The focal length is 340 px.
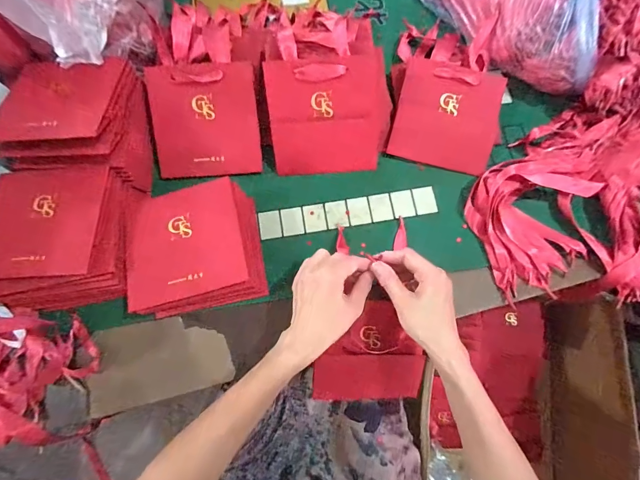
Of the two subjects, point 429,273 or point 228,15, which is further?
point 228,15

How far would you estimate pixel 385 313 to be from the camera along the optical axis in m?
0.41

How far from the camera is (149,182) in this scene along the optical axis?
0.48 m

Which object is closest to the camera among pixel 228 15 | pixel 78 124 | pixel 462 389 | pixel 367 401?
pixel 462 389

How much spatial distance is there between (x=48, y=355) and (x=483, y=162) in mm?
607

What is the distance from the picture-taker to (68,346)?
1.379 feet

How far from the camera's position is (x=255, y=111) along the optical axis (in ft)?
1.55

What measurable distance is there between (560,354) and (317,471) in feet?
2.20

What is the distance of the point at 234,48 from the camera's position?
474mm

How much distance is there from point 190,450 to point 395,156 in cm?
42.4

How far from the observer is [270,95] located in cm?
43.9

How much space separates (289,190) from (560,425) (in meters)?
0.85

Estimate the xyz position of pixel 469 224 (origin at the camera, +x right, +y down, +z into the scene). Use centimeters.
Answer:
(20.3, -2.0, 44.8)

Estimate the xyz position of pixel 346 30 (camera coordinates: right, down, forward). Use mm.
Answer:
(35, -260, 435)

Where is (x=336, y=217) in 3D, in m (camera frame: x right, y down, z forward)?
(0.025, -0.030, 0.465)

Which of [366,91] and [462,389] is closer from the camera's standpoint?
[462,389]

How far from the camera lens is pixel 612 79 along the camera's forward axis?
43.3cm

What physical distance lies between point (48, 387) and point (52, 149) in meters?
0.28

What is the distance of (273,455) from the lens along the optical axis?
46.5 cm

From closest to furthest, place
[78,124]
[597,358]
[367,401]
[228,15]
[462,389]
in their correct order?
[462,389], [78,124], [367,401], [228,15], [597,358]

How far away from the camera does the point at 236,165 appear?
1.572ft

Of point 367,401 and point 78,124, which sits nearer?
point 78,124

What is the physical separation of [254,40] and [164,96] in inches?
5.79
